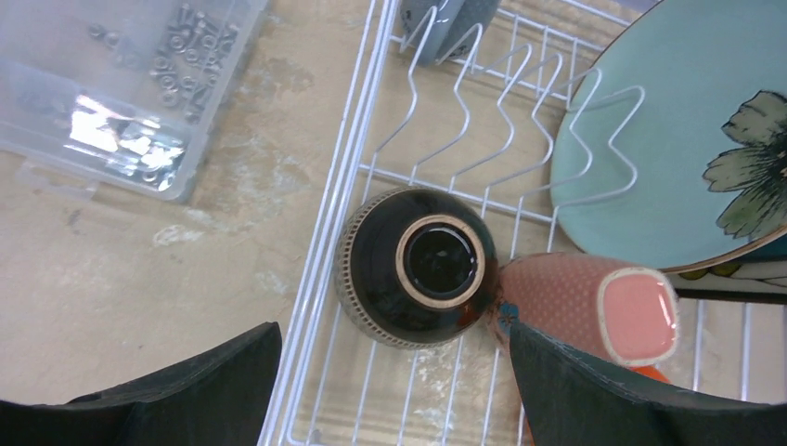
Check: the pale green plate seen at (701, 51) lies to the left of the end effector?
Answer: Nope.
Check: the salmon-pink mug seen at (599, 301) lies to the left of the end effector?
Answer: Nope.
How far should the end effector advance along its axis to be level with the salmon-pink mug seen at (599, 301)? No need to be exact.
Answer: 0.04 m.
